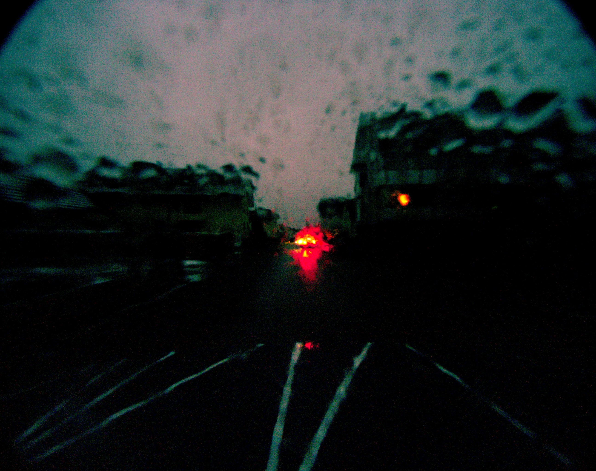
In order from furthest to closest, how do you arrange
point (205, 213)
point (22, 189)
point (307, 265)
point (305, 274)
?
point (205, 213) → point (22, 189) → point (307, 265) → point (305, 274)

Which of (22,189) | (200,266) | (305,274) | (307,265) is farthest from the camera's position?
(22,189)

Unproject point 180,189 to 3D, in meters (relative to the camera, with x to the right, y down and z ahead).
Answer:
(-13.50, -5.48, 23.81)

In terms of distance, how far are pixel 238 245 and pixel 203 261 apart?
981 cm

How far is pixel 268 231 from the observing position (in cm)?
5360

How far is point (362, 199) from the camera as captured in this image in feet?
70.6

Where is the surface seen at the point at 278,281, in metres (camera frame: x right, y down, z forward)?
(-0.78, 1.64, 7.86)

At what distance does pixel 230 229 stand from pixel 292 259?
40.6 feet

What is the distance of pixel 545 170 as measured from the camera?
17356 millimetres

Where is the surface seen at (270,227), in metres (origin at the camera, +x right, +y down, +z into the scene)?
(-7.28, -2.70, 53.56)

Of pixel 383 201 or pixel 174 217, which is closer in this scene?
pixel 383 201

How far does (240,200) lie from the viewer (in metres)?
24.4

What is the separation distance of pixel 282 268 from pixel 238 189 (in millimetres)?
17046

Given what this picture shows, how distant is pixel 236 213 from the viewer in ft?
80.2

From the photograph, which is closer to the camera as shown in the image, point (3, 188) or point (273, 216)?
point (3, 188)

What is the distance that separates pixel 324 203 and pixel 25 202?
40598 mm

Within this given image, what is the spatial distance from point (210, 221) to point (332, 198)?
3050 cm

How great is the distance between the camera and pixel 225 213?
79.7ft

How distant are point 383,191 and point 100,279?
1752 cm

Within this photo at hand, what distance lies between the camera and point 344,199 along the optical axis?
156 ft

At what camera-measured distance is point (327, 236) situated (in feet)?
126

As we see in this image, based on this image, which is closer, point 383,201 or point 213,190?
point 383,201

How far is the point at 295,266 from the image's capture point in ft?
36.7
